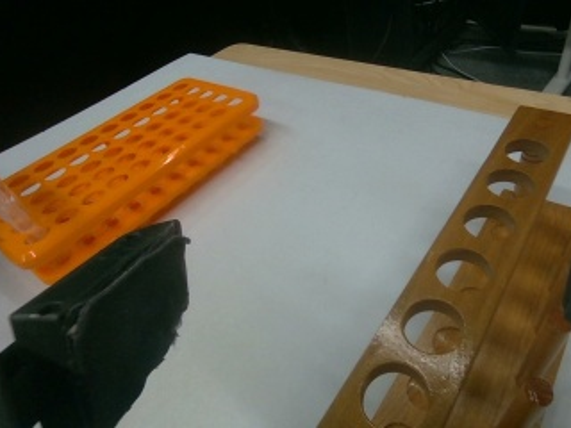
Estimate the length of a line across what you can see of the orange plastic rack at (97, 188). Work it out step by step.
Actual span ≈ 23.9 cm
Edges: (0, 248), (254, 95)
Span in the image = sqrt((254 - 0)^2 + (248 - 95)^2) = 297 px
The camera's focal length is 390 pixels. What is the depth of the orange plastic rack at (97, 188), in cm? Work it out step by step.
Distance from the camera = focal length * actual span / span in the image = 390 * 23.9 / 297 = 31.4 cm
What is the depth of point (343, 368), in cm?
22.5
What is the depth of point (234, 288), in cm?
27.8
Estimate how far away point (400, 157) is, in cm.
35.6
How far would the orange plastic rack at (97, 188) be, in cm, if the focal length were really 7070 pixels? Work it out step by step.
Distance from the camera = focal length * actual span / span in the image = 7070 * 23.9 / 297 = 568.9 cm
